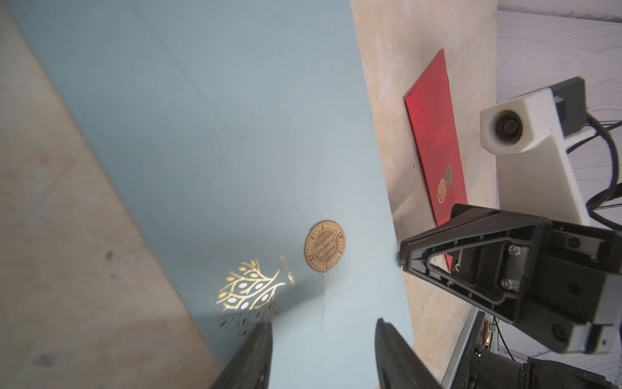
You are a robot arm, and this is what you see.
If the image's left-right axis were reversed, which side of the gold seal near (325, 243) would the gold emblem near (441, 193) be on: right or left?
left

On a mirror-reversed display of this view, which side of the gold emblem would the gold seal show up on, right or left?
right

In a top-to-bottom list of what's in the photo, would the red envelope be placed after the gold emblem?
no

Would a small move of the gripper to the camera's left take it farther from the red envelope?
yes

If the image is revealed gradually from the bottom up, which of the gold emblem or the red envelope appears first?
the gold emblem

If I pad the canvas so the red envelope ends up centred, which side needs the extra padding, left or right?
right

